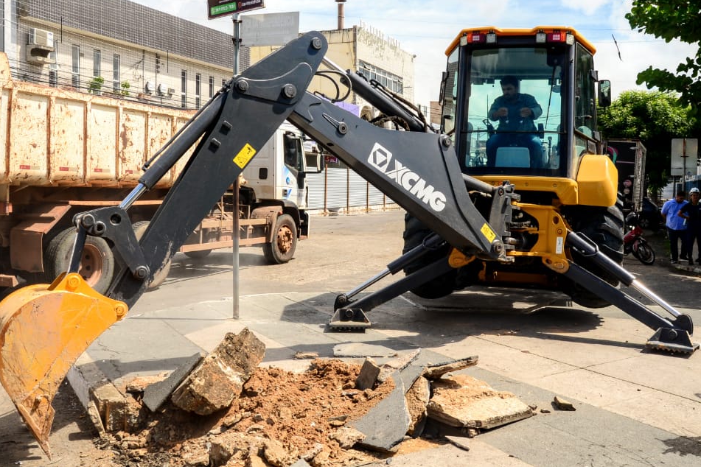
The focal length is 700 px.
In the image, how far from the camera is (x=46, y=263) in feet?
30.3

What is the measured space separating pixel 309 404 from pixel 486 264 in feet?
12.3

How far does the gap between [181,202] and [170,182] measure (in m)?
6.41

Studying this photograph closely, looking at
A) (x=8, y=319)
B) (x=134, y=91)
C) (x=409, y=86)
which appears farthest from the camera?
(x=409, y=86)

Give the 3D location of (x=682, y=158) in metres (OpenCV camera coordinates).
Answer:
(7.81, -1.76, 16.40)

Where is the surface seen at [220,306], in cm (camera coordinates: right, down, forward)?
(-169, 94, 914)

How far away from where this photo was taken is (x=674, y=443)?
4.62m

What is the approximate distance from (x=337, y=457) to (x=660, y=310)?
244 inches

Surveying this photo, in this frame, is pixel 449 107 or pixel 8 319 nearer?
pixel 8 319

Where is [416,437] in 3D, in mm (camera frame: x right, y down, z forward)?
(432, 1347, 4656)

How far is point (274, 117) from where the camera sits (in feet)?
17.3

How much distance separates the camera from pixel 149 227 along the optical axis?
4.82 m

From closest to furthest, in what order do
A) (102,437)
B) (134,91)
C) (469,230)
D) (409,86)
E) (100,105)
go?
(102,437)
(469,230)
(100,105)
(134,91)
(409,86)

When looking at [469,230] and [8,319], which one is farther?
[469,230]

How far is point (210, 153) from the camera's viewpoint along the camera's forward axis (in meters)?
5.05

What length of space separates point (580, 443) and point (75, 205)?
761 centimetres

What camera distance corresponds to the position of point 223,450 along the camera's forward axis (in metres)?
4.13

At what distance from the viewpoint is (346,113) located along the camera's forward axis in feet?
18.8

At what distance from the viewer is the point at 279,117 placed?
532 centimetres

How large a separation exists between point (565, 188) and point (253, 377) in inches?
157

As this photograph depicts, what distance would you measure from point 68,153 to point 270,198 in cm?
545

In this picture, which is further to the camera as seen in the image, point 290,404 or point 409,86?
point 409,86

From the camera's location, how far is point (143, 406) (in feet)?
16.7
